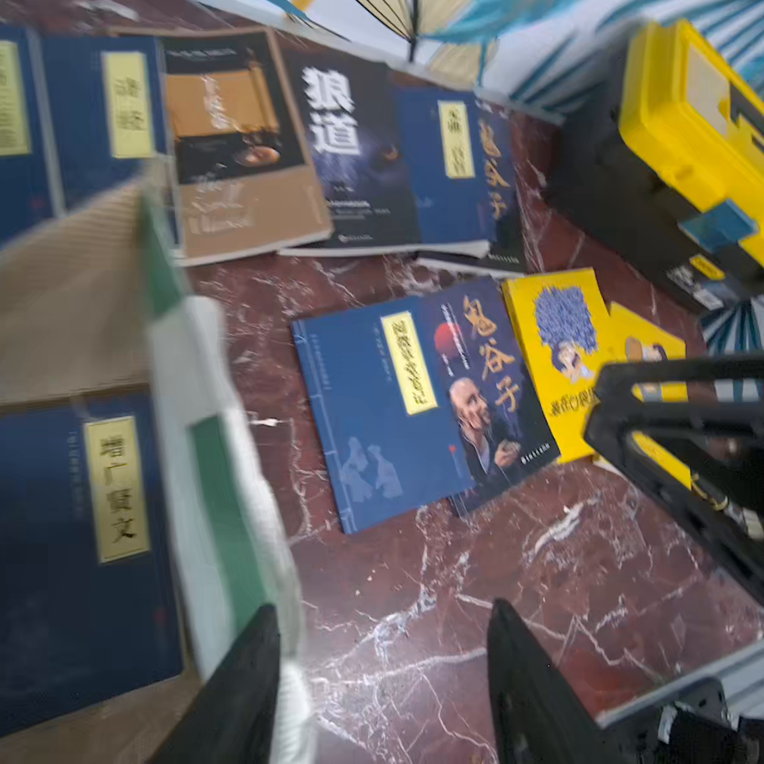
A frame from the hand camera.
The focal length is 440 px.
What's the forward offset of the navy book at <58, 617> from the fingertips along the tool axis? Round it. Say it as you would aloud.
thirteen centimetres
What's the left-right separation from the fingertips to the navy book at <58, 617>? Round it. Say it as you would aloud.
left by twenty-one centimetres
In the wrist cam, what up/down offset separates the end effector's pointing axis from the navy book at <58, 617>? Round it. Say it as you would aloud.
down by eighteen centimetres
